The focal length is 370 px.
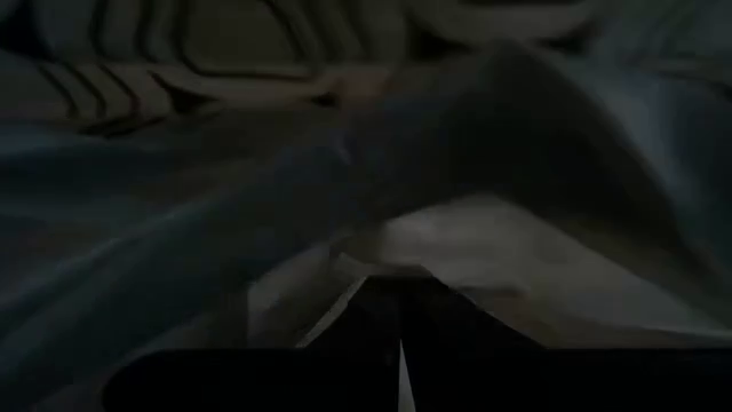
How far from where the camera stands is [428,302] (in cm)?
7.6

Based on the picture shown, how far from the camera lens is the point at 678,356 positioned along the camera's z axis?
36 mm
